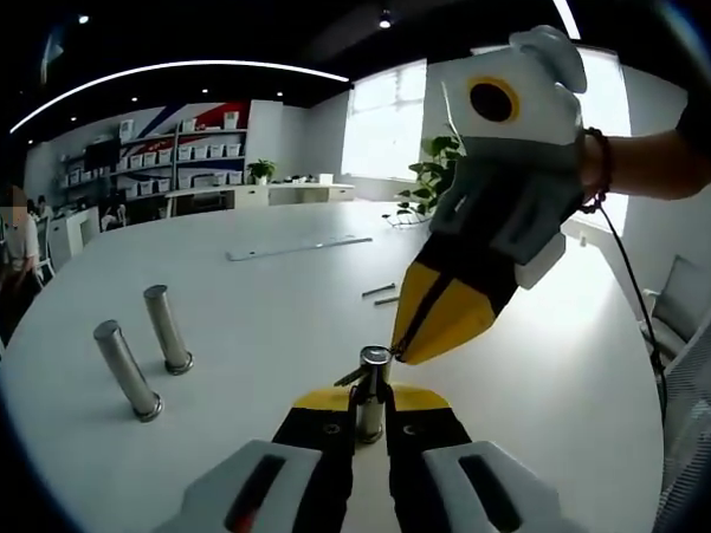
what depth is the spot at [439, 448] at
~5.5 cm.
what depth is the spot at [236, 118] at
~407.8 cm.
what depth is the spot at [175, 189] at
~375.7 cm.
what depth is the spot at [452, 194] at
~13.5 cm.
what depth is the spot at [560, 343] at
~20.2 cm.
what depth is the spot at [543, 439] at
~10.0 cm.
